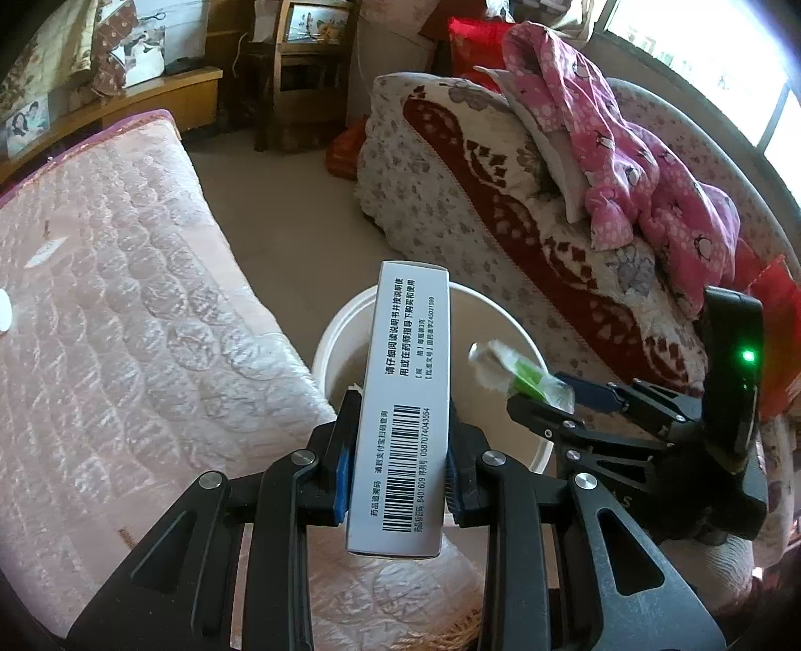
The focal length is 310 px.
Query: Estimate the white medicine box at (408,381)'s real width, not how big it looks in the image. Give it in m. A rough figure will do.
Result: 0.03
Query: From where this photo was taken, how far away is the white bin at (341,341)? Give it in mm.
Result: 310
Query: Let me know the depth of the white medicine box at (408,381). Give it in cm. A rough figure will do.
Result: 10
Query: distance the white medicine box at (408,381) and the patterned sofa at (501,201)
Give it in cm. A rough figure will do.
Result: 52
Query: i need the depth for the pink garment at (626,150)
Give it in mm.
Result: 420
